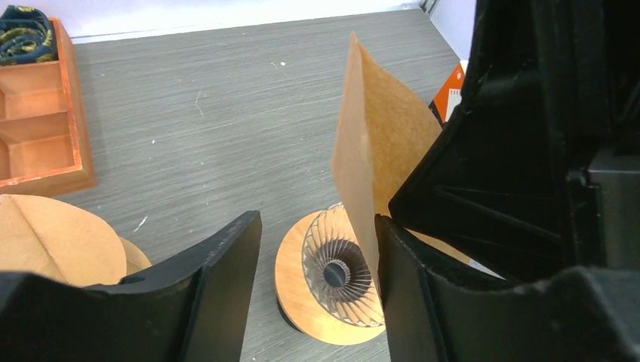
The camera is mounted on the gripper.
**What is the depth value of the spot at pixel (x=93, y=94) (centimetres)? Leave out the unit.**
47

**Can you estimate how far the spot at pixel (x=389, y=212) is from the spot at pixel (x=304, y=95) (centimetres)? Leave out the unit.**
45

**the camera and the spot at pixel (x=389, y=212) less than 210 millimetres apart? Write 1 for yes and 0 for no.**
1

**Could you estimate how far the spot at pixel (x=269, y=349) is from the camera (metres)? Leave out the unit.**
0.38

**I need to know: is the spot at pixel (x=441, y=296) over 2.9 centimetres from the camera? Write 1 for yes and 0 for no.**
1

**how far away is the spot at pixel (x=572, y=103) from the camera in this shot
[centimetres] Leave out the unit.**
6

